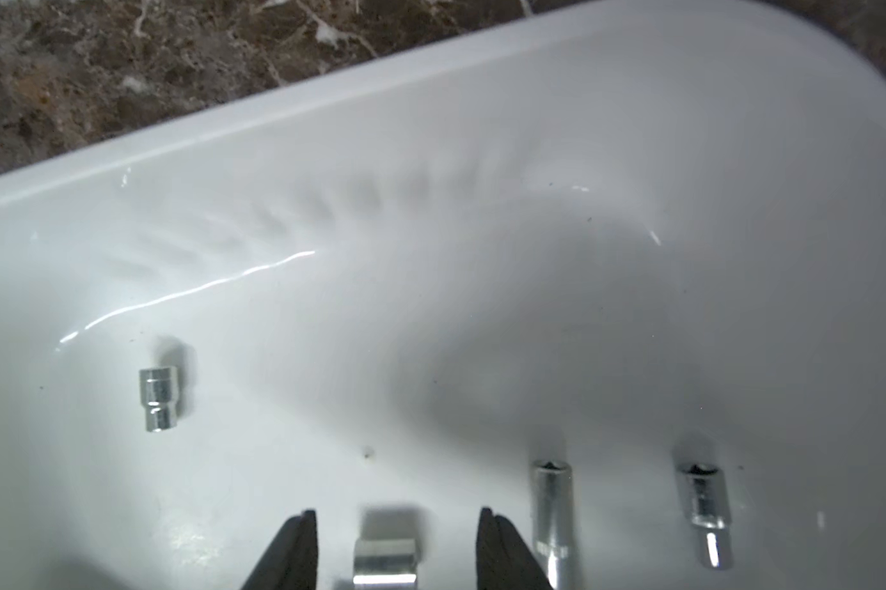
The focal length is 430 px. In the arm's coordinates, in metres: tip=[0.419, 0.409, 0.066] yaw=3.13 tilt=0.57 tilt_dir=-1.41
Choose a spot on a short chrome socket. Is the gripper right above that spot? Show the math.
Short chrome socket: pixel (385, 563)
Going straight down, the gripper lands at: (408, 470)
Error right in the image ≈ -0.007 m
Error up in the image ≈ -0.027 m
Image right, in the arm's axes = (cos(yaw), sin(yaw)) = (cos(3.13), sin(3.13)) = (-1.000, 0.012)
Image up, in the arm's axes = (-sin(yaw), cos(yaw)) = (-0.012, -1.000)
Move = error right * image right + error up * image up = -0.007 * (-1.000, 0.012) + (-0.027) * (-0.012, -1.000) = (0.007, 0.027) m
New position = tip + move = (0.419, 0.409) + (0.007, 0.027) = (0.426, 0.436) m
Length of the move = sqrt(0.007^2 + 0.027^2) = 0.028 m
Lined up (within 0.02 m)? 0.028 >= 0.02, so no
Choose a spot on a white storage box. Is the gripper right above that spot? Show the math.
White storage box: pixel (380, 158)
Going straight down, the gripper lands at: (408, 470)
Error right in the image ≈ -0.004 m
Error up in the image ≈ 0.082 m
Image right, in the arm's axes = (cos(yaw), sin(yaw)) = (cos(3.13), sin(3.13)) = (-1.000, 0.012)
Image up, in the arm's axes = (-sin(yaw), cos(yaw)) = (-0.012, -1.000)
Move = error right * image right + error up * image up = -0.004 * (-1.000, 0.012) + 0.082 * (-0.012, -1.000) = (0.003, -0.082) m
New position = tip + move = (0.419, 0.409) + (0.003, -0.082) = (0.422, 0.327) m
Length of the move = sqrt(0.003^2 + (-0.082)^2) = 0.082 m
Lined up (within 0.02 m)? 0.082 >= 0.02, so no
